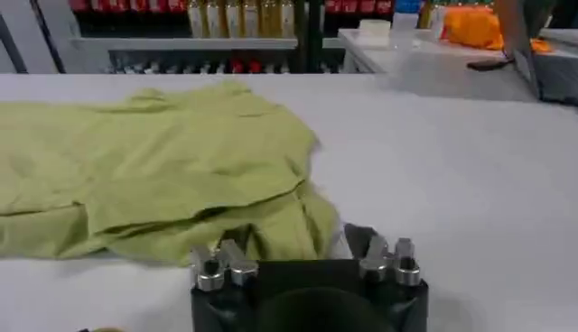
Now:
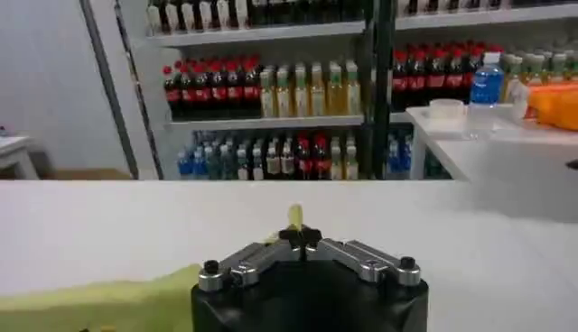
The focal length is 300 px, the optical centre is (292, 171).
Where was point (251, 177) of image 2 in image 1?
hidden
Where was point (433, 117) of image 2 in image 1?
[363, 35]
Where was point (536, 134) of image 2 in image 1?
[448, 49]
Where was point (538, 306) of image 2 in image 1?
[438, 142]
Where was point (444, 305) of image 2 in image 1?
[365, 145]
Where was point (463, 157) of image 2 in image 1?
[388, 61]
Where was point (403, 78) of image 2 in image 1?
[336, 1]
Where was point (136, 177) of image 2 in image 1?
hidden
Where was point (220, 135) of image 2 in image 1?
[144, 60]
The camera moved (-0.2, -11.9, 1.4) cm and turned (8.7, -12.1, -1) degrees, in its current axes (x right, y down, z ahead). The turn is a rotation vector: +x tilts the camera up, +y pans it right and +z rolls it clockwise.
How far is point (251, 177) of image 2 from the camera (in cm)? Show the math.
In image 1: hidden, so can't triangulate
Depth by eye ≈ 142.7 cm
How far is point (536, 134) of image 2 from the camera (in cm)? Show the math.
In image 1: (448, 49)
Lens distortion: small
With the camera's turn undone = (448, 49) rotated by (-8.7, 12.1, 1) degrees = (531, 89)
Shift in y = 89 - 134 = -45 px
Pixels from centre = 89 - 171 = -82 px
Depth = (focal length * move down - pixels from centre * move ahead) / shift = (300 * (-11.9) - (-82) * 1.4) / (-45) = (-3570 - (-114.8)) / (-45) = -3455.2 / (-45) = 76.8 cm
